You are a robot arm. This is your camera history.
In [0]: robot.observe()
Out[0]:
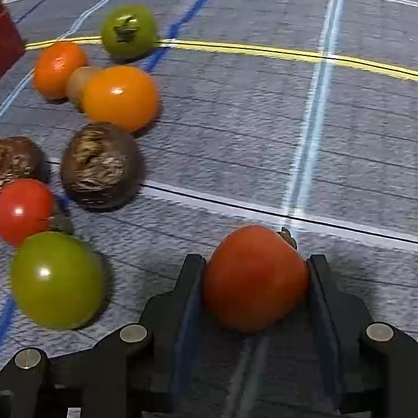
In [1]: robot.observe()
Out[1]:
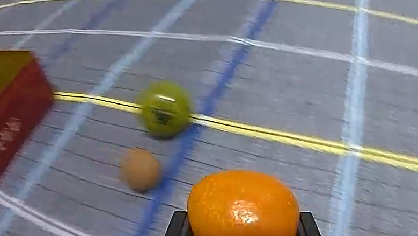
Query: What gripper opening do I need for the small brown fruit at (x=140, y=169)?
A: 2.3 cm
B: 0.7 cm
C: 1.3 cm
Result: A
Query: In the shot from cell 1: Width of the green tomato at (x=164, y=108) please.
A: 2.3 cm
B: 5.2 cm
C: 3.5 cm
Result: C
